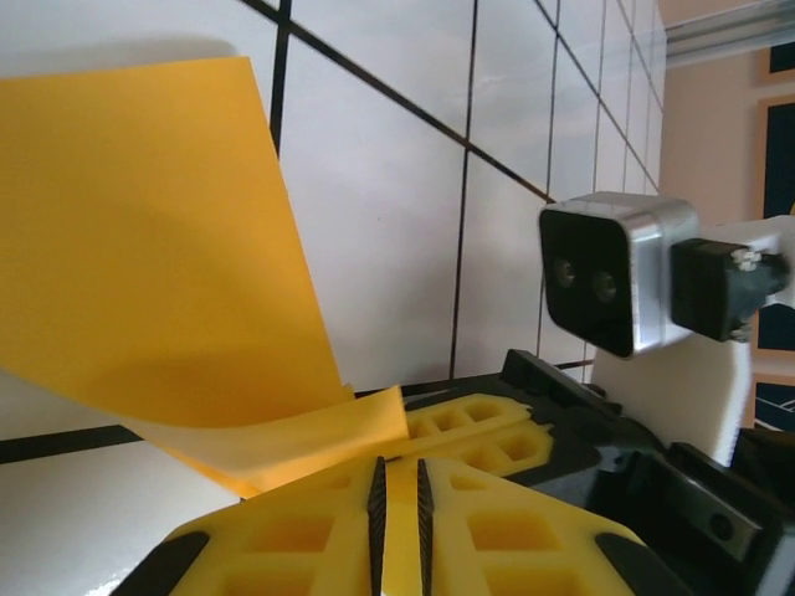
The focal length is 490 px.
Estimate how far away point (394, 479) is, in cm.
11.9
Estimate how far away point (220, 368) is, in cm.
11.3
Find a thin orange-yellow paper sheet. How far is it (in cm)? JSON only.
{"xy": [158, 304], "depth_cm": 10.1}
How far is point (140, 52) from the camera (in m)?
0.096
